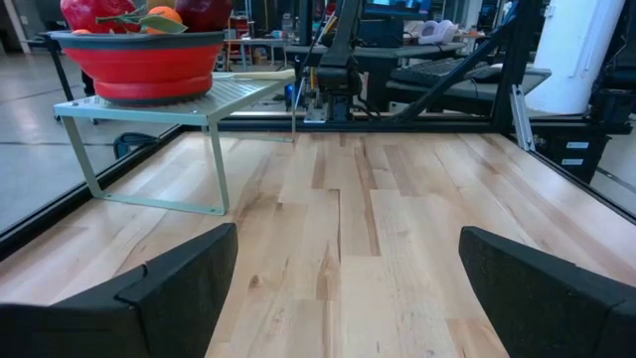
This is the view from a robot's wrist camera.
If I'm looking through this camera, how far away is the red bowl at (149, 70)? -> 0.394 m
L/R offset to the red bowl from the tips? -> left 0.223 m
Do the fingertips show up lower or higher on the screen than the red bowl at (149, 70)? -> lower
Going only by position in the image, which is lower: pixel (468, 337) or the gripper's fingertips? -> pixel (468, 337)
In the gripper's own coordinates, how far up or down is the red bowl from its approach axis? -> up 0.051 m
